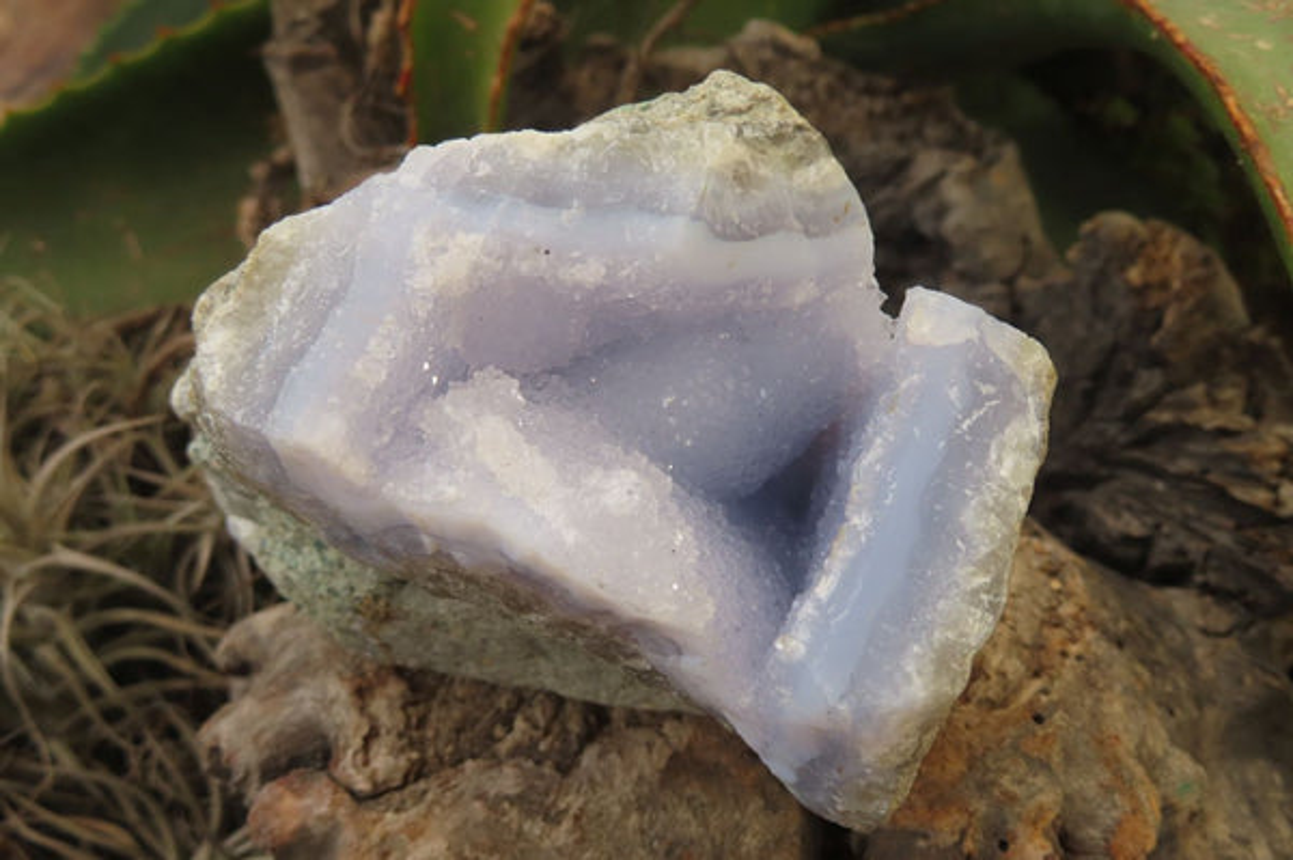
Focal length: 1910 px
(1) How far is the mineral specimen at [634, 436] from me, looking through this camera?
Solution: As far as I can tell, the mineral specimen at [634, 436] is 238 mm from the camera.
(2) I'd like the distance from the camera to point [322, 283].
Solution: The range from the camera to point [322, 283] is 236 mm.
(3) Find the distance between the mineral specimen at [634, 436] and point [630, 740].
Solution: The distance of the mineral specimen at [634, 436] from point [630, 740] is about 54 mm.
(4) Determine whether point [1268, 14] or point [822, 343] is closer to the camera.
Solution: Between point [1268, 14] and point [822, 343], the one that comes first in depth is point [822, 343].
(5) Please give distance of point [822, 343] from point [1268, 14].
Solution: Measured point to point, point [822, 343] and point [1268, 14] are 104 mm apart.
